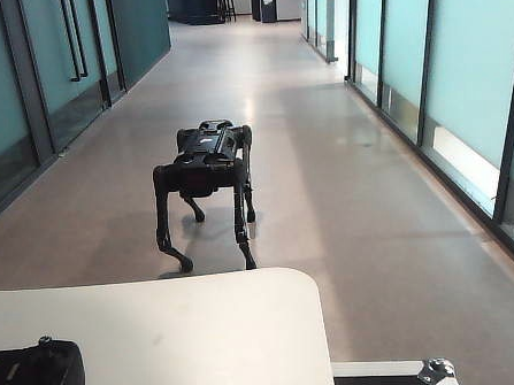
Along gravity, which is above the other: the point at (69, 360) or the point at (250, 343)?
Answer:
the point at (69, 360)
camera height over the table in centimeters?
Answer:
30.6 cm
